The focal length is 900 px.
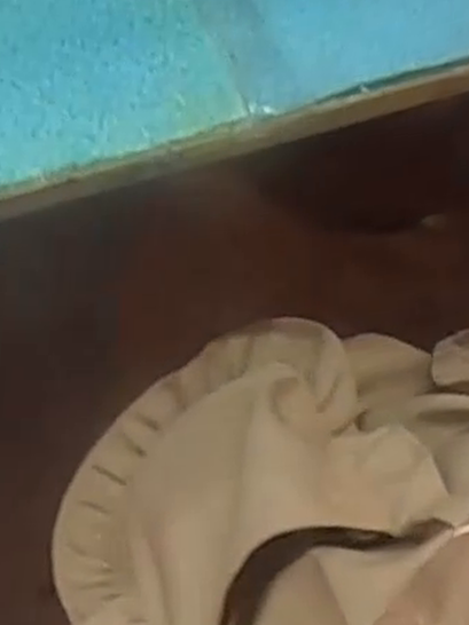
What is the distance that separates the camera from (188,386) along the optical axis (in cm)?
51.2

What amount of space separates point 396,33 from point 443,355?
0.19m

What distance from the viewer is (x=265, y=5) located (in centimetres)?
41.5

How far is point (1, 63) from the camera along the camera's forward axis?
1.317ft

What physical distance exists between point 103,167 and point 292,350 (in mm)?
173

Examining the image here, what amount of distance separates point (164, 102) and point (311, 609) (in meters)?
0.23

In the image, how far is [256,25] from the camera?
41.1 centimetres

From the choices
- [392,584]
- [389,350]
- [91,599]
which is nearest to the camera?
[392,584]

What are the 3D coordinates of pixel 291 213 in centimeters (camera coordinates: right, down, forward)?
(4.1, -7.1, 63.7)

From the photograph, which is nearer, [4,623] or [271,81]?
[271,81]

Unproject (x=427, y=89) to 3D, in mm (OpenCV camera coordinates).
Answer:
(90, -104, 411)

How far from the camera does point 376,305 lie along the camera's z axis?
0.66m

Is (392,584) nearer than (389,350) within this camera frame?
Yes

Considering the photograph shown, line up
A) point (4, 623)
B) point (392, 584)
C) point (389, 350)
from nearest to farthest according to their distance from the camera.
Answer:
point (392, 584) → point (389, 350) → point (4, 623)

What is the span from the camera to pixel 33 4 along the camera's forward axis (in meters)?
0.41

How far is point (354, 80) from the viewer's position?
402 mm

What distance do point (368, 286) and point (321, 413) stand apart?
20.7cm

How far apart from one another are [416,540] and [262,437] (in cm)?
8.2

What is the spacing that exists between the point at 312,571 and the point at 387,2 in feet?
0.86

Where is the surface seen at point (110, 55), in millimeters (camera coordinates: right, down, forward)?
(-57, -119, 403)

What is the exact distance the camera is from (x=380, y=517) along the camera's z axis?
1.307 feet

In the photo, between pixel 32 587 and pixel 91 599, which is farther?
pixel 32 587

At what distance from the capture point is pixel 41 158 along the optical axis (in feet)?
1.26
